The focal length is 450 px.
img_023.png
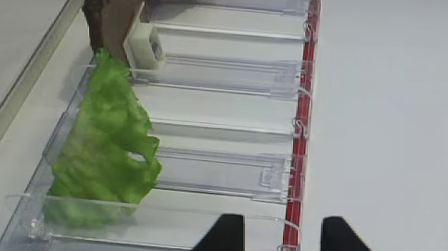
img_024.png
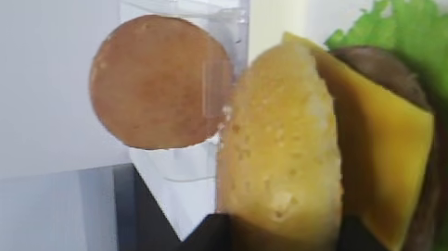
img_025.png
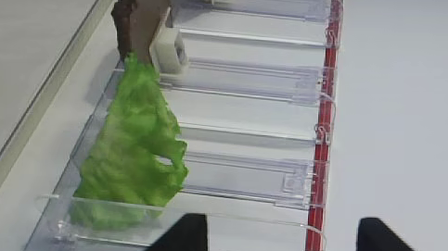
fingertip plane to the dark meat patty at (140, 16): 24.0 cm
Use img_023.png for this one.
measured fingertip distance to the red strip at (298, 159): 22.4 cm
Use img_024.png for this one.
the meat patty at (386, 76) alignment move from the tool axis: 3.0 cm to the right, then 3.8 cm up
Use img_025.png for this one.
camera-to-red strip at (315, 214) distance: 32.1 cm
